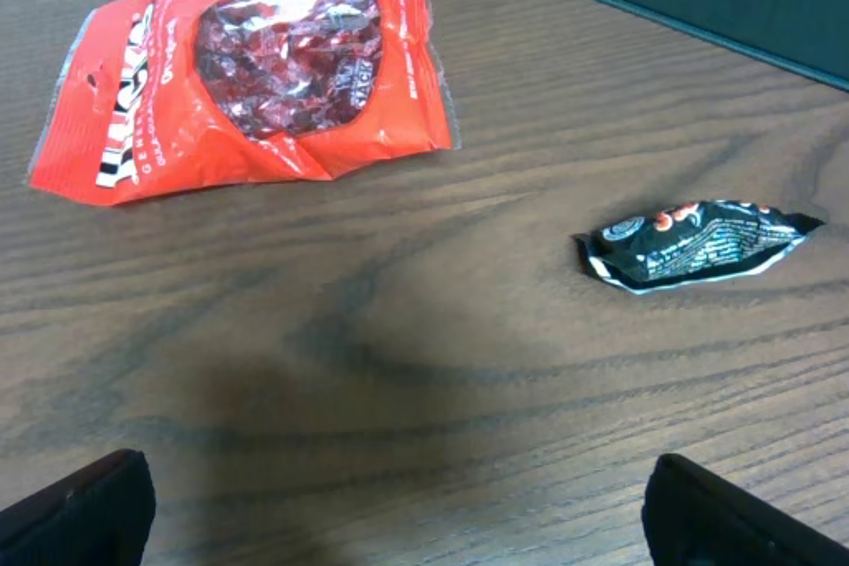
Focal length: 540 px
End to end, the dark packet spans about 0.085 metres.
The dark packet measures 0.030 metres across.
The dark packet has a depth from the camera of 0.195 metres.
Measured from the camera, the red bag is 0.202 metres away.
